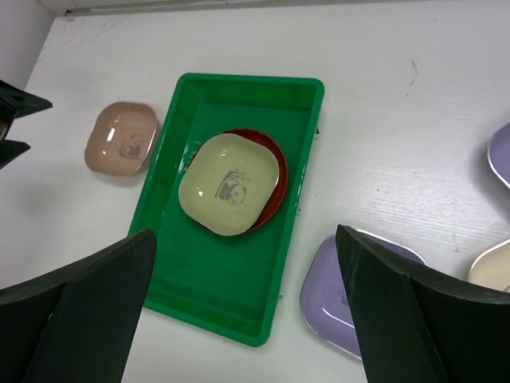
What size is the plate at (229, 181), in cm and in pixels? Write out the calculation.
True span ≈ 14.6 cm
Opposite edges: (204, 226), (252, 141)
Apparent span = √((252 − 204)² + (226 − 141)²) = 98 px
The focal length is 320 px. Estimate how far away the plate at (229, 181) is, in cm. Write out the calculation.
Depth = focal length × true span ÷ apparent span = 320 × 14.6 ÷ 98 = 47.7 cm
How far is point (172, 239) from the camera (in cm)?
51.3
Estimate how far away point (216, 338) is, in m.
0.454
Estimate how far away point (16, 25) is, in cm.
75.4
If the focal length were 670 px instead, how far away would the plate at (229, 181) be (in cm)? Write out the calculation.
Depth = focal length × true span ÷ apparent span = 670 × 14.6 ÷ 98 = 99.8 cm
